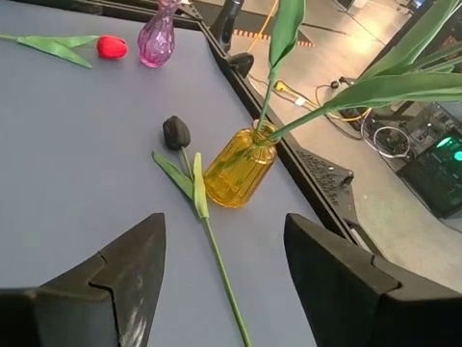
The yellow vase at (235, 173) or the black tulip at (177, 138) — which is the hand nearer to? the yellow vase
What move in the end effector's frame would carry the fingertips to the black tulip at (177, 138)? left by 38 mm, down by 43 mm, forward by 305 mm
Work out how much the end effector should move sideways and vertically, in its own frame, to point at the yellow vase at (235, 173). right by 33 mm, down by 74 mm
